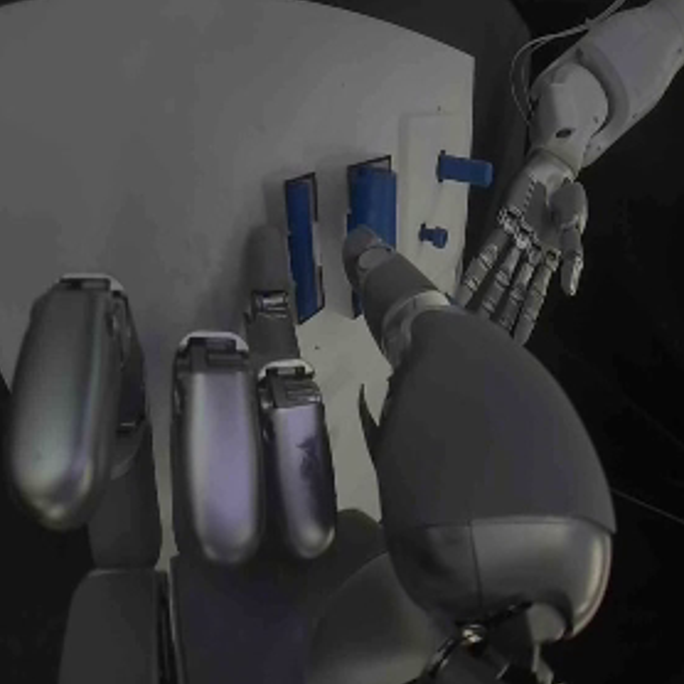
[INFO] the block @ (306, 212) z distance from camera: 14 cm
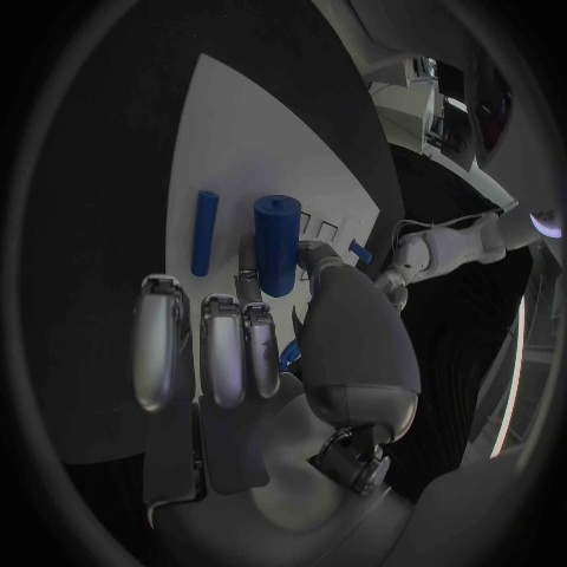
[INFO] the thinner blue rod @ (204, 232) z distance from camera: 10 cm
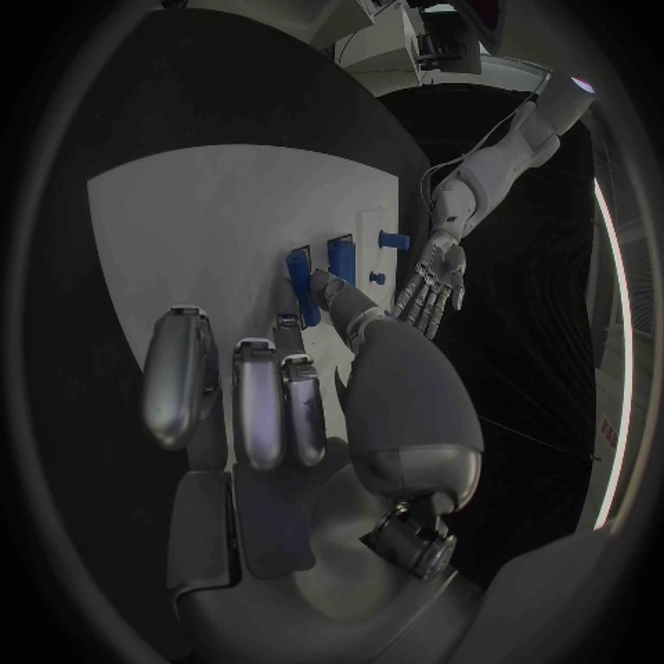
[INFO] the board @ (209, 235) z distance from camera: 10 cm
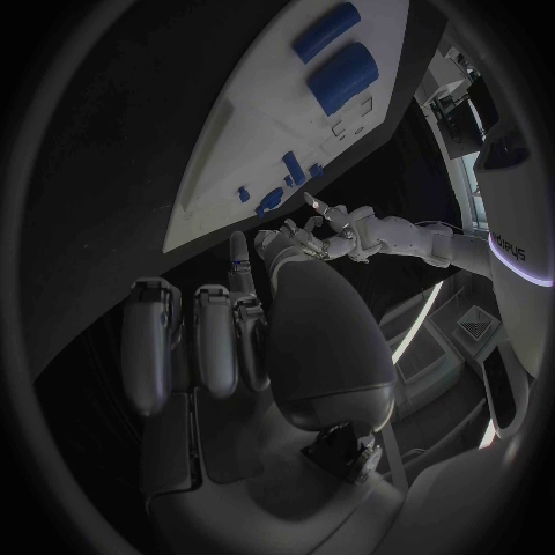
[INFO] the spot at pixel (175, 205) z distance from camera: 15 cm
